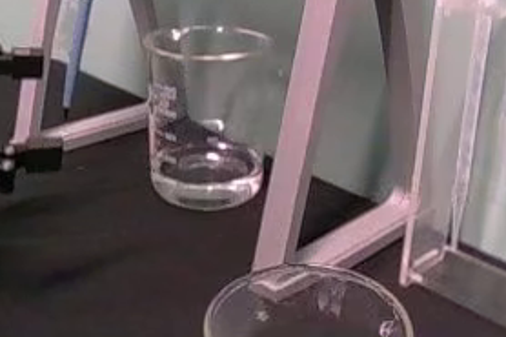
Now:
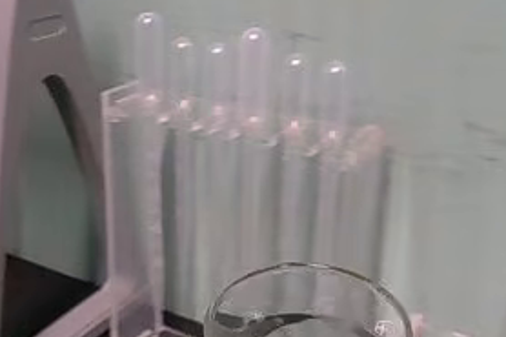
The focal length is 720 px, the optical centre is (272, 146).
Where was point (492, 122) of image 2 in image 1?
out of view
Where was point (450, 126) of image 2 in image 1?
out of view
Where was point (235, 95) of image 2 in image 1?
out of view
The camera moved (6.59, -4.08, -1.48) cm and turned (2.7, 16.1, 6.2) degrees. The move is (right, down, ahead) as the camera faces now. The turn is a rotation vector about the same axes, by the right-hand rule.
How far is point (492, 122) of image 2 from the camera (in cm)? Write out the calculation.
In image 1: out of view, so can't triangulate
Depth ~ 37.5 cm
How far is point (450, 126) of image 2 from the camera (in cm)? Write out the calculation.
In image 1: out of view, so can't triangulate
Depth ~ 38.7 cm
